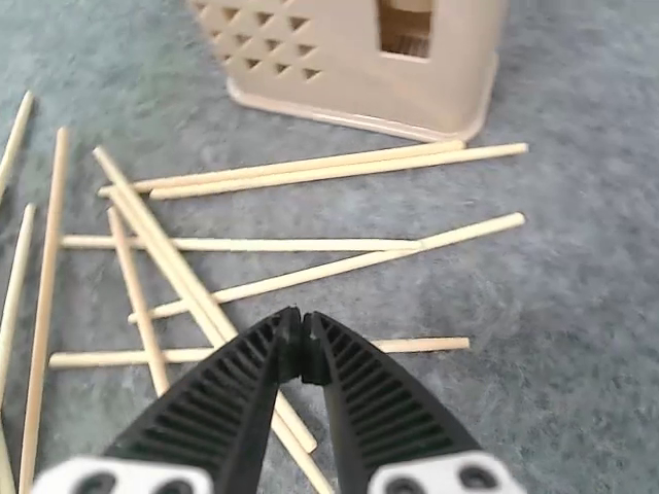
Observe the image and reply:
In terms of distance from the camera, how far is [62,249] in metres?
0.244

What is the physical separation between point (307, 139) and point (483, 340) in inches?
5.38

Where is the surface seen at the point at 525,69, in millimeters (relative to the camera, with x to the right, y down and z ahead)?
(101, -96, 252)

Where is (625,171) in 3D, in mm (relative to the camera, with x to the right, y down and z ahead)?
(138, -37, 225)

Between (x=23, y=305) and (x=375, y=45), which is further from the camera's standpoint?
(x=23, y=305)

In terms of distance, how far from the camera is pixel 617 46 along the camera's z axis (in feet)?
0.822

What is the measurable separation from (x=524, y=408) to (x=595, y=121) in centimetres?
14.7

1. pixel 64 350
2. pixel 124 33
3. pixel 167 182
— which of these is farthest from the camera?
pixel 124 33

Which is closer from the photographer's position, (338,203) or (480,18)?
(480,18)

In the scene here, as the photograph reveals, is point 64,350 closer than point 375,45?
No

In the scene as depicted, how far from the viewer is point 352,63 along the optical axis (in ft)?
0.676

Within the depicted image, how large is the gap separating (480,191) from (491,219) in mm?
16

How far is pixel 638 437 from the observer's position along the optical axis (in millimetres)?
185

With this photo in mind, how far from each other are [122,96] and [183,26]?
60 mm

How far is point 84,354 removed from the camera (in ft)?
0.724

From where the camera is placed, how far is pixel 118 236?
239mm

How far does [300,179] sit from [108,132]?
12.1cm

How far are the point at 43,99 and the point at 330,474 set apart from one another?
0.894 ft

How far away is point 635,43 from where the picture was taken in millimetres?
250

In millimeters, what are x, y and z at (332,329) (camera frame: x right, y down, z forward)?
(-2, 22, 122)

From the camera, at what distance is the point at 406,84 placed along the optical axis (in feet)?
0.700

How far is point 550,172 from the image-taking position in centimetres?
22.9

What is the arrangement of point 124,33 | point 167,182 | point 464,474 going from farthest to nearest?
1. point 124,33
2. point 167,182
3. point 464,474
